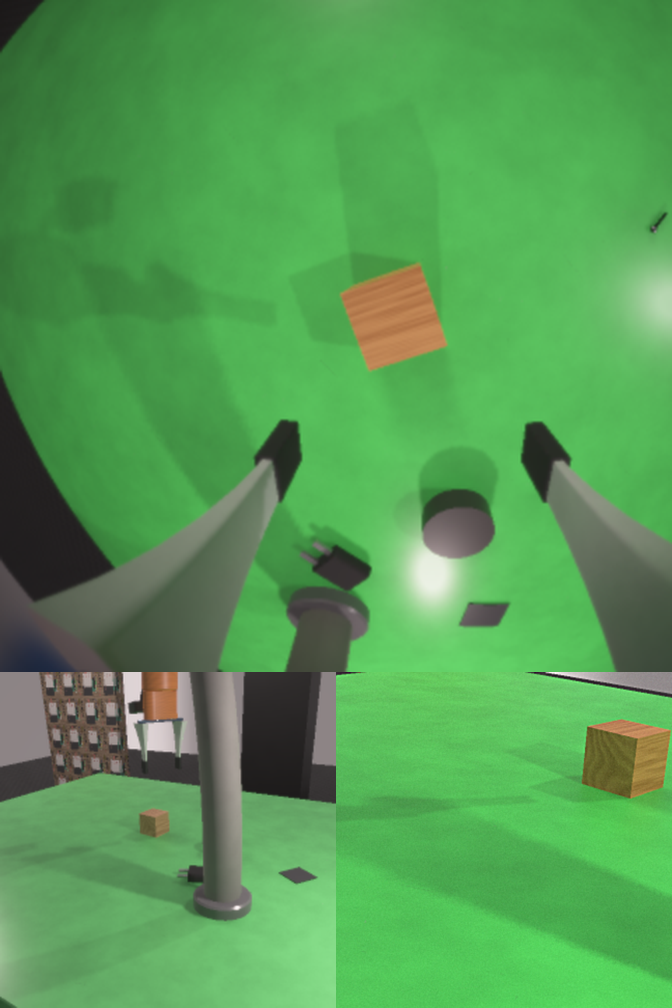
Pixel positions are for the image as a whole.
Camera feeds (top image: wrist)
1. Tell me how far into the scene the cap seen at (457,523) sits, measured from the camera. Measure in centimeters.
About 26 centimeters
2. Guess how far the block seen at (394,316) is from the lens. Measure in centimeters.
About 21 centimeters
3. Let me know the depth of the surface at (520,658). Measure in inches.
About 13 inches
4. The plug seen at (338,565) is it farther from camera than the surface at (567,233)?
Yes
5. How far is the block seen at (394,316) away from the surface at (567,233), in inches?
About 5 inches
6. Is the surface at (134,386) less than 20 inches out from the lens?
Yes
